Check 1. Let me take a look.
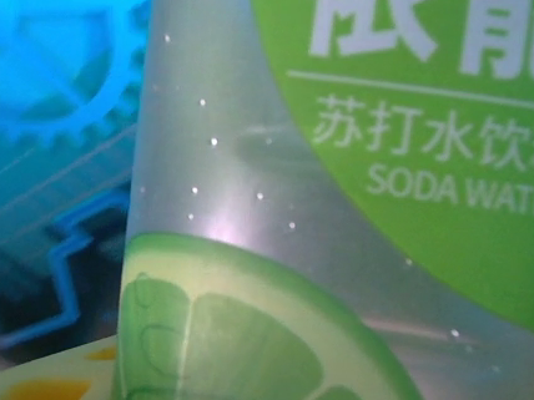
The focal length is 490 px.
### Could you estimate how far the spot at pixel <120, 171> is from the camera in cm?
Approx. 49.0 centimetres

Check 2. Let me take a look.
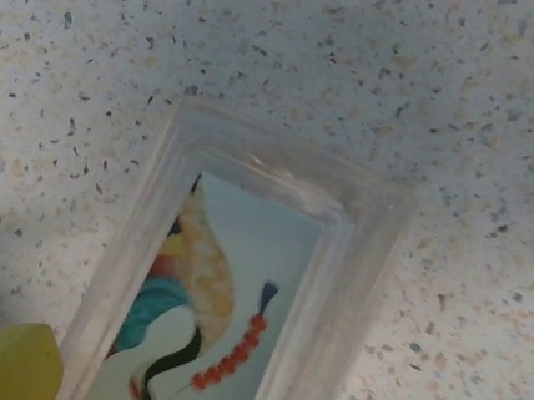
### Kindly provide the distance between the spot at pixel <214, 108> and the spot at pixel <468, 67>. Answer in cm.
Approx. 7.8 centimetres

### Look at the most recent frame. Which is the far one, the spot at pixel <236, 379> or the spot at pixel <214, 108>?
The spot at pixel <214, 108>

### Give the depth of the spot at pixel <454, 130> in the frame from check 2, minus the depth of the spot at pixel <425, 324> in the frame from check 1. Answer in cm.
8.5 centimetres

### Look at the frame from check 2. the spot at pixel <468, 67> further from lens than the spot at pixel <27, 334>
Yes

